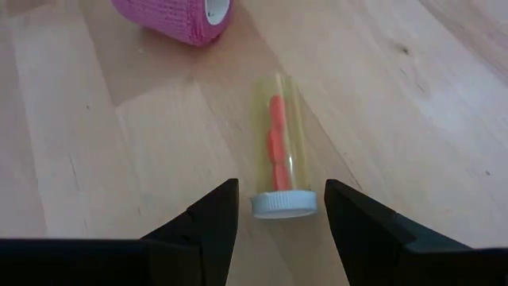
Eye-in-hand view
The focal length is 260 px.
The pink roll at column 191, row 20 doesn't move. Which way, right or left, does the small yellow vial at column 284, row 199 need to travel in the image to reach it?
Left.

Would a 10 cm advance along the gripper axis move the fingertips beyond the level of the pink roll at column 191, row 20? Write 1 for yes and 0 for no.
1

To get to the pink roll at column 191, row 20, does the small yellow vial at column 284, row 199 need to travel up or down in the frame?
Up.

